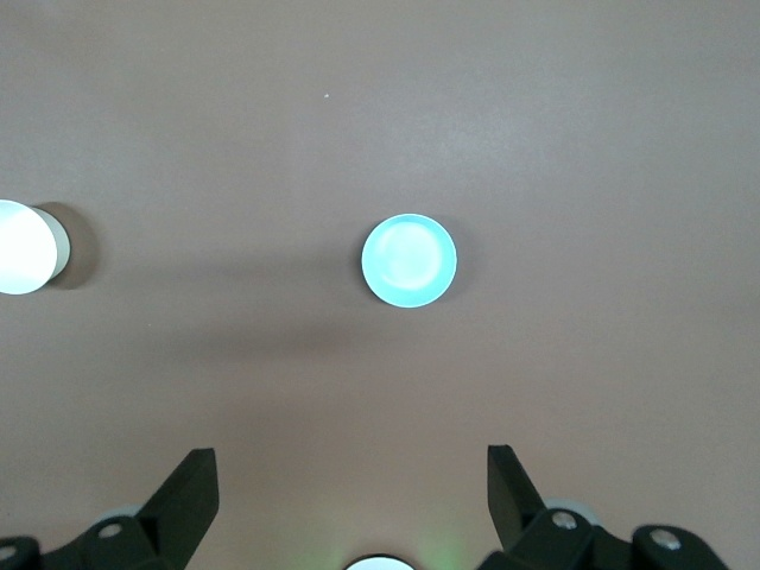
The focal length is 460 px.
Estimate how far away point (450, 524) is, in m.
0.713
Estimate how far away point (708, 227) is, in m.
0.612
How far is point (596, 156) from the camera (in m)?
0.595
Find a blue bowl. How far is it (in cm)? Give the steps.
Location: (410, 252)
Endpoints: (362, 260), (456, 260)
Apparent span = 456 - 362 = 94 px
Real span ~ 12.1 cm
Depth = focal length * real span / apparent span = 460 * 12.1 / 94 = 59.2 cm
